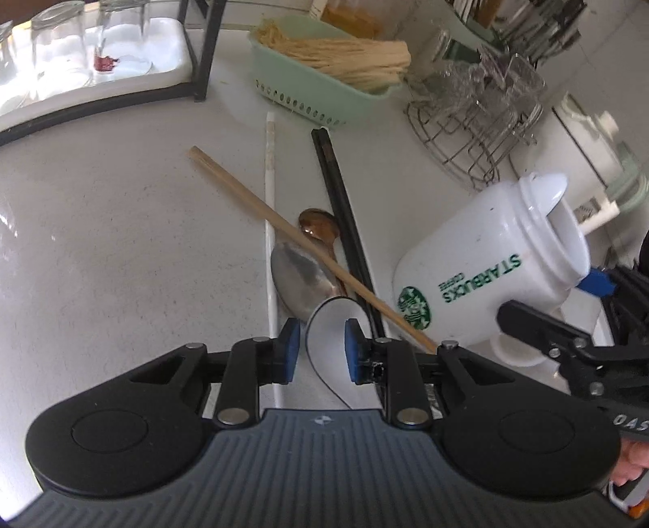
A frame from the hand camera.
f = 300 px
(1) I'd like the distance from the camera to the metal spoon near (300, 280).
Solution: Somewhere near 182 millimetres.
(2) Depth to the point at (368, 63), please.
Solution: About 233 millimetres from the camera.
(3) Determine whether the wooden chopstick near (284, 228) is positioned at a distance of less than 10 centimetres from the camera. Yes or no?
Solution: no
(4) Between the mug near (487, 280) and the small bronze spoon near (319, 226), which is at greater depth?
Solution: It would be the small bronze spoon.
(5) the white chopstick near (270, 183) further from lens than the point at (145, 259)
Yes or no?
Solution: yes
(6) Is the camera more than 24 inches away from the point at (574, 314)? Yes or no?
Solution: no
